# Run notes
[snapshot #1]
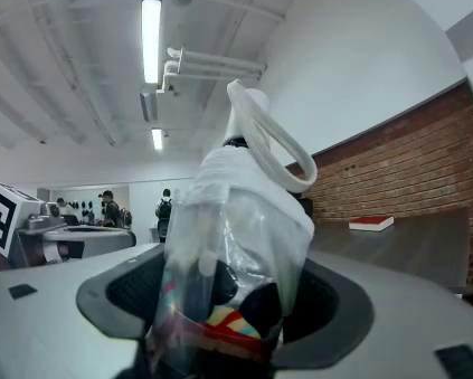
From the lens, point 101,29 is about 1.24 m away.
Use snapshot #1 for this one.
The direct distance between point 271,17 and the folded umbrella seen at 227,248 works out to 2.51 m.
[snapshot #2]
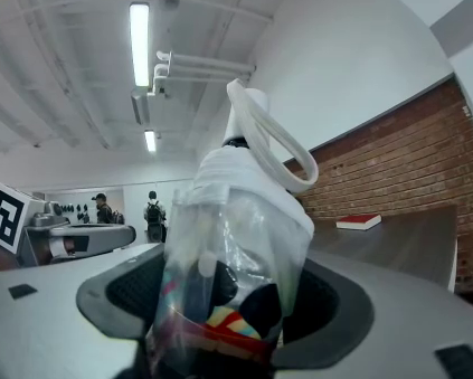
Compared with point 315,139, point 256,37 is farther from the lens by 0.30 m.
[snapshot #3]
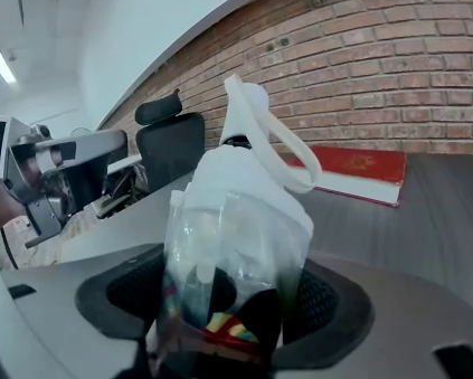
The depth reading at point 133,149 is 2.13 m.
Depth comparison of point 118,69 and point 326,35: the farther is point 118,69.
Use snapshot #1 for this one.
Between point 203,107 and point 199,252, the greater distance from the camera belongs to point 203,107.
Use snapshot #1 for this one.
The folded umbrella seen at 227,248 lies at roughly 0.07 m from the camera.
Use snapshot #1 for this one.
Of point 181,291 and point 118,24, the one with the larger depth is point 118,24.
